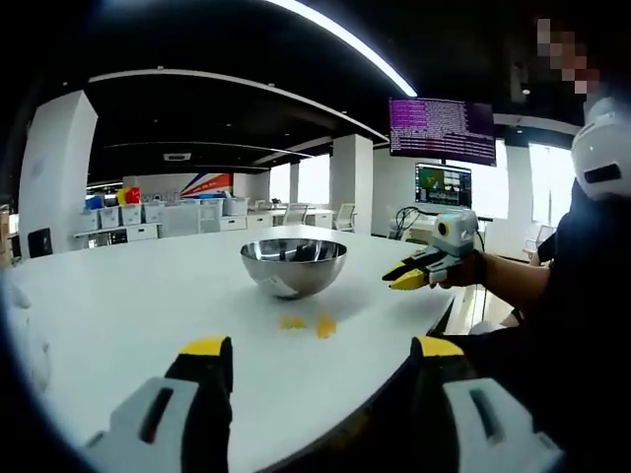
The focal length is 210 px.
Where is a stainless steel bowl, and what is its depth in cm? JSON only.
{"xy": [292, 268], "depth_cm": 29.6}
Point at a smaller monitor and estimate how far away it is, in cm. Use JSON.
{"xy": [441, 184], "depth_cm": 96.3}
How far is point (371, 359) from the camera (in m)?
0.213
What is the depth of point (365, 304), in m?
0.353
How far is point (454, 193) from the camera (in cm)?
95.4
